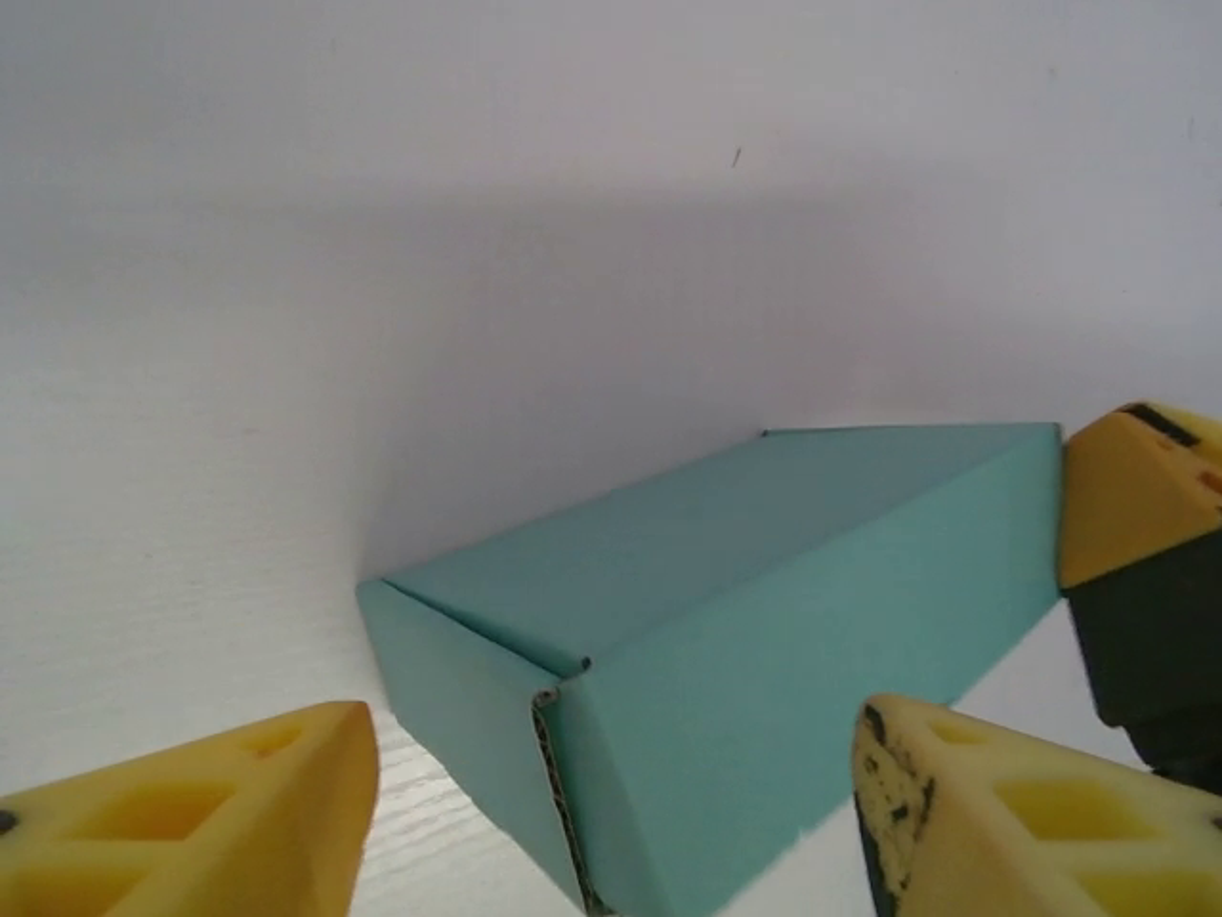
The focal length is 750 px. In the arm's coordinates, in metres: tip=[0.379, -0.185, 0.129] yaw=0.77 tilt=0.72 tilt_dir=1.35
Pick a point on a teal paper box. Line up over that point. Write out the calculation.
Teal paper box: at (638, 673)
Where the gripper would land: (518, 673)
Error right in the picture ≈ 0.015 m
Error up in the picture ≈ 0.000 m
Picture right, in the arm's axes = (cos(yaw), sin(yaw)) = (cos(0.77), sin(0.77)) = (0.718, 0.696)
Picture up, in the arm's axes = (-sin(yaw), cos(yaw)) = (-0.696, 0.718)
Move = error right * picture right + error up * picture up = 0.015 * (0.718, 0.696) + 0.000 * (-0.696, 0.718) = (0.011, 0.010) m
Goal = tip + move = (0.379, -0.185) + (0.011, 0.010) = (0.390, -0.175) m
Distance to move = sqrt(0.011^2 + 0.010^2) = 0.015 m
Lined up already (within 0.02 m)? 0.015 < 0.02, so yes
